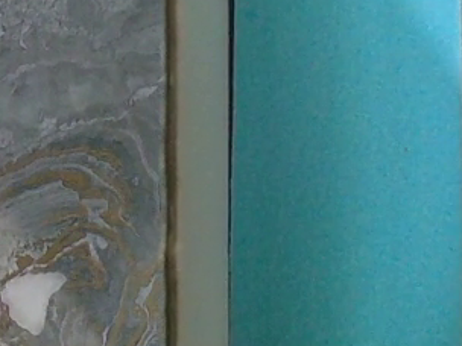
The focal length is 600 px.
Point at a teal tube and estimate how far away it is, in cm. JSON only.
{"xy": [345, 290], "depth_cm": 6.7}
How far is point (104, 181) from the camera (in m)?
0.197
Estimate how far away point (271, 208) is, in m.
0.067
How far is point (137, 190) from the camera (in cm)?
19.7
